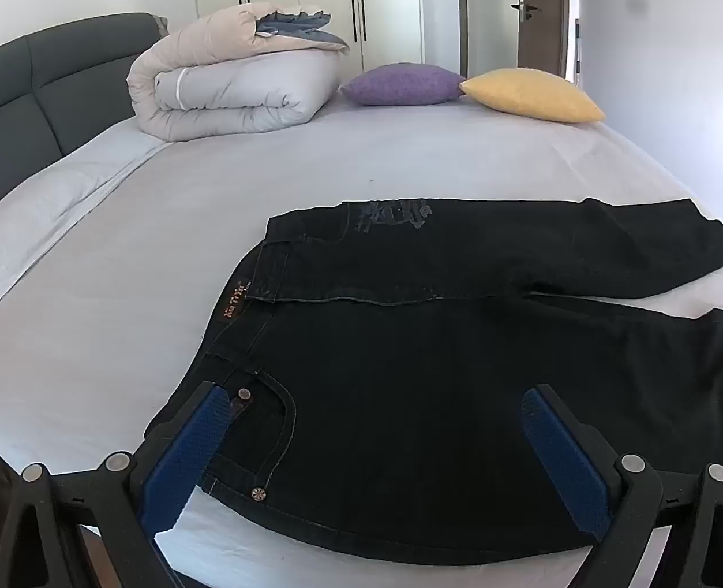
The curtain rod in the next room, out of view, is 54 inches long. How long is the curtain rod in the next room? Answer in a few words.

54 inches

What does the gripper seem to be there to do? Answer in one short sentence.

It seems to be about to handle or fold a garment laid out on a bed.

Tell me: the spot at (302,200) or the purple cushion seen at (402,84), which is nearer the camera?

spot at (302,200)

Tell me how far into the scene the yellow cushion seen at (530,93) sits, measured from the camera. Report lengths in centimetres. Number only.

85.5

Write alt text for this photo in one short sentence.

Two gripper fingers with blue pads hover over black pants spread on a pale bed.

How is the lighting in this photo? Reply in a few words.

Bright and fairly even

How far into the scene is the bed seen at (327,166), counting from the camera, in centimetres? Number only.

68.9

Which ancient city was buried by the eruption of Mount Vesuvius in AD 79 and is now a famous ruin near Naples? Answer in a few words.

Pompeii

